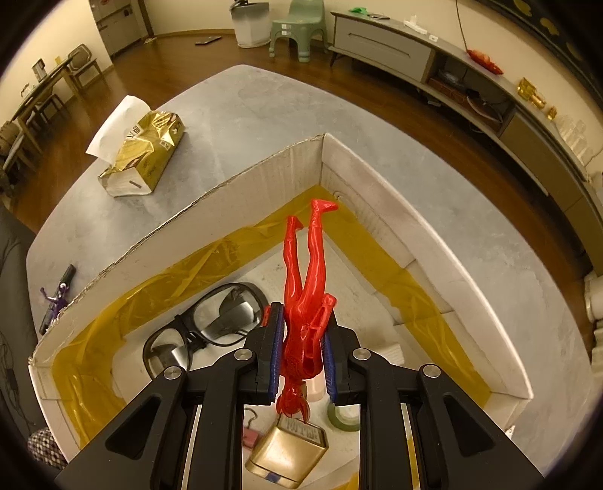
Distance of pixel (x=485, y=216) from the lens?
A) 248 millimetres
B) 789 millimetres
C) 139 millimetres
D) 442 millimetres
A)
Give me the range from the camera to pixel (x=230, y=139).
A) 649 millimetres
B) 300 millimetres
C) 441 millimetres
B)
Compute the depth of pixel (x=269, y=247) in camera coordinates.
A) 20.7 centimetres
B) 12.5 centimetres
A)
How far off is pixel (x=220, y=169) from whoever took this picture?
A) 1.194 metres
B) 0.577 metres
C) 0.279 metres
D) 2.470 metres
C)
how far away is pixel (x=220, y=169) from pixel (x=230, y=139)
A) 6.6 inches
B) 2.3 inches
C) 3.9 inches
B)
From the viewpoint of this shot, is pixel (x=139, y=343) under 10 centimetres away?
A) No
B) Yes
A)
